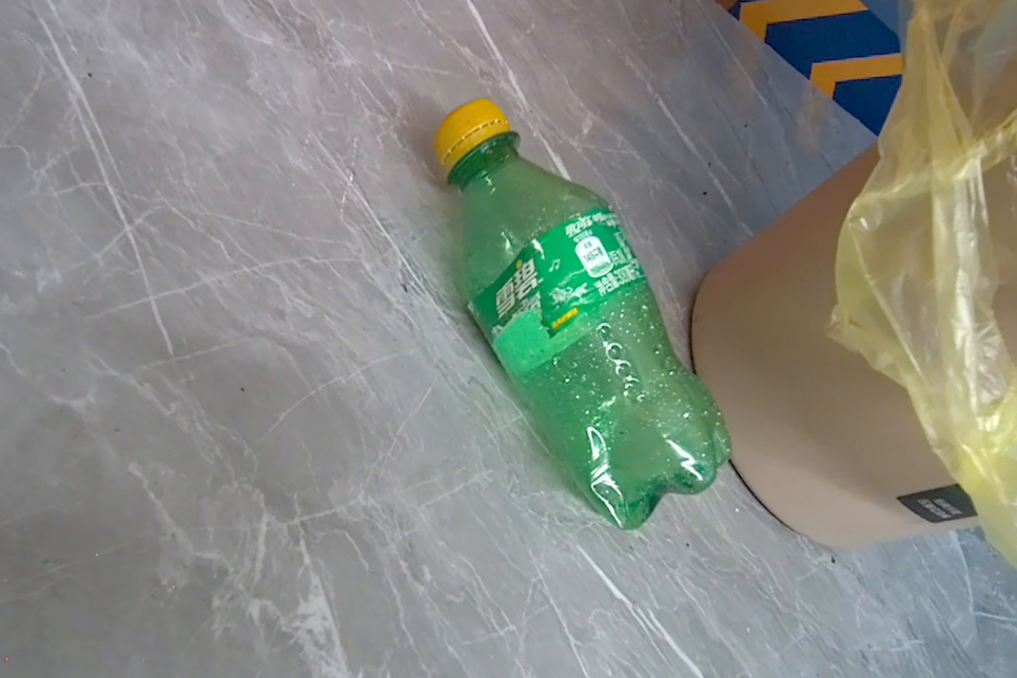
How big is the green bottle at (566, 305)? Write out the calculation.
Actual span ≈ 15.4 cm
Opposite edges: (457, 111), (670, 491)
Apparent span = √((670 − 457)² + (491 − 111)²) = 436 px
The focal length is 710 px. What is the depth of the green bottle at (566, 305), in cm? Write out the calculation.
Distance from the camera = focal length × actual span ÷ apparent span = 710 × 15.4 ÷ 436 = 25.1 cm
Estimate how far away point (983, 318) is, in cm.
20.8
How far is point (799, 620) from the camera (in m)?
0.333
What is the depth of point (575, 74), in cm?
39.3
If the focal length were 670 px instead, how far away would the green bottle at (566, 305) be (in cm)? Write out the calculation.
Distance from the camera = focal length × actual span ÷ apparent span = 670 × 15.4 ÷ 436 = 23.7 cm
